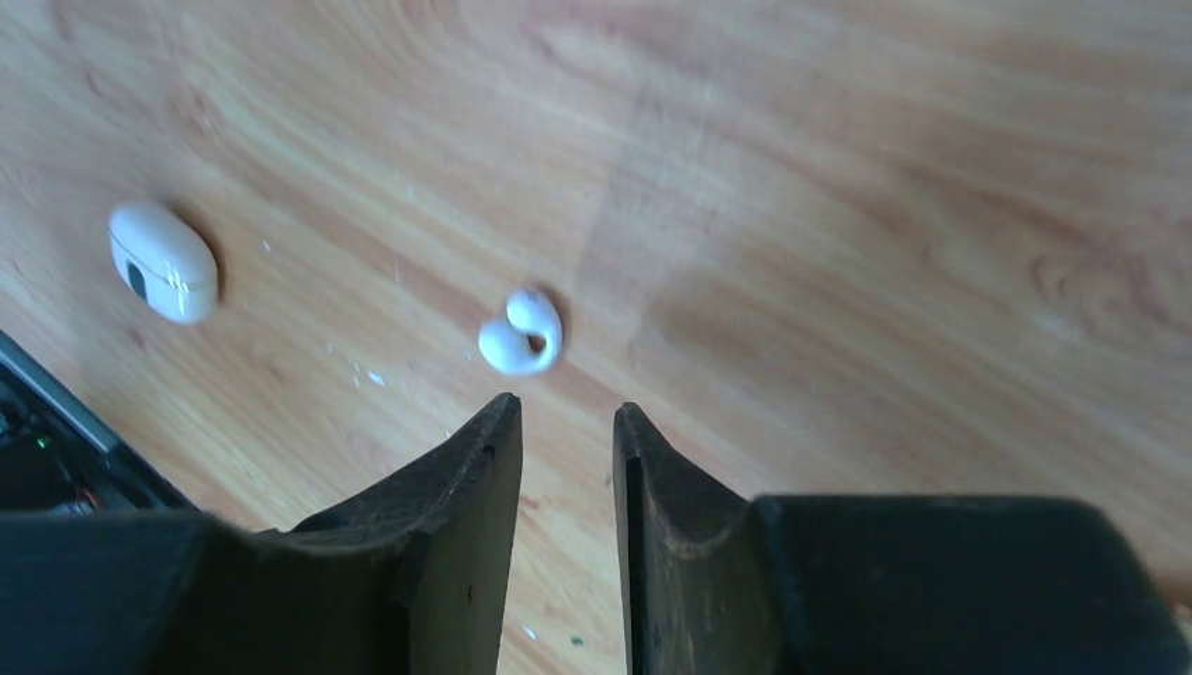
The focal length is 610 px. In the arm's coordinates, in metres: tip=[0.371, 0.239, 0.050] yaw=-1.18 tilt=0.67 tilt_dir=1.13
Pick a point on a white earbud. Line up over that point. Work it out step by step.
White earbud: at (532, 315)
Going straight down, the gripper lands at: (626, 354)
Error right in the picture: about -0.027 m
Error up in the picture: about 0.010 m
Picture right, in the arm's axes = (cos(yaw), sin(yaw)) = (cos(-1.18), sin(-1.18)) = (0.381, -0.925)
Picture up, in the arm's axes = (-sin(yaw), cos(yaw)) = (0.925, 0.381)
Move = error right * picture right + error up * picture up = -0.027 * (0.381, -0.925) + 0.010 * (0.925, 0.381) = (-0.001, 0.029) m
Target = tip + move = (0.371, 0.239) + (-0.001, 0.029) = (0.370, 0.268) m
Distance to move = sqrt((-0.001)^2 + 0.029^2) = 0.029 m
Lined up before moving (within 0.02 m)? 0.029 >= 0.02, so no
